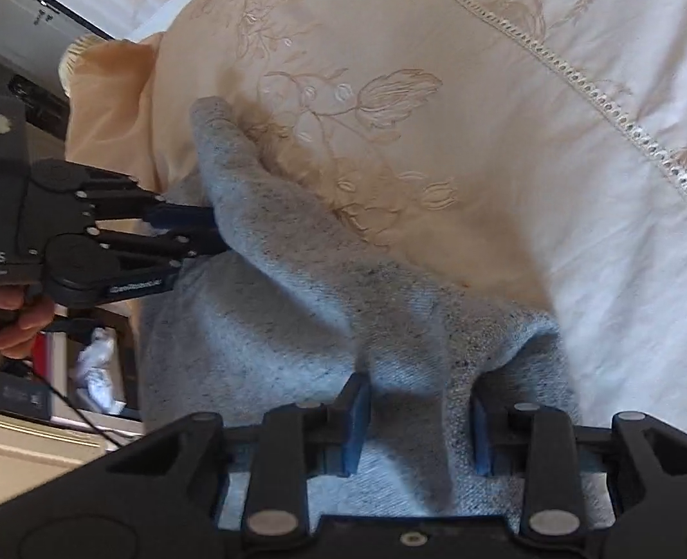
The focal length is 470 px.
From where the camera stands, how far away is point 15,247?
224 mm

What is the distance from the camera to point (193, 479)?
0.069m

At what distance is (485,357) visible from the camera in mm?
127

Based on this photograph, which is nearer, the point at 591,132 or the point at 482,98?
the point at 591,132

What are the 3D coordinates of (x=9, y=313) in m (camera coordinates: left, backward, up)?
(0.225, -0.264, -0.024)

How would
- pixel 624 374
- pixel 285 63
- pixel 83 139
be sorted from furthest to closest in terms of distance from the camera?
pixel 83 139 → pixel 285 63 → pixel 624 374

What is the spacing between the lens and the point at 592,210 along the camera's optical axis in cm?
15.0

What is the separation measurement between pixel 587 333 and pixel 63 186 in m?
0.311

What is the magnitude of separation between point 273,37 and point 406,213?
0.788 feet

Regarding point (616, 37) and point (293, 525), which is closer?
point (293, 525)

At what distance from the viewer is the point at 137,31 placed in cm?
157.8

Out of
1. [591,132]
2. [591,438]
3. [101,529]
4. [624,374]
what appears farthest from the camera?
[591,132]

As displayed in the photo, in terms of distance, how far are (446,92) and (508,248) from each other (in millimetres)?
91

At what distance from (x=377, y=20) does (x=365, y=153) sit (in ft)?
0.342

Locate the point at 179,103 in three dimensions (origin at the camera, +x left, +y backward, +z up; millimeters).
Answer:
(166, -434, 169)

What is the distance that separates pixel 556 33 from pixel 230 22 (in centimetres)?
35.2

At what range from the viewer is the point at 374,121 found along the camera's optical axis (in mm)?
243

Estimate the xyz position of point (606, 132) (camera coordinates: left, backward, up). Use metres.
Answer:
(-0.096, -0.154, 0.055)

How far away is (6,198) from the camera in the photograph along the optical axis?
200mm

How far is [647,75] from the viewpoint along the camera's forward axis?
14.6cm

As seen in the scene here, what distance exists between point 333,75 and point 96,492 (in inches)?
10.87

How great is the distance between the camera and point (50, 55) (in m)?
2.214

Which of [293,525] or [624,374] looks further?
[624,374]
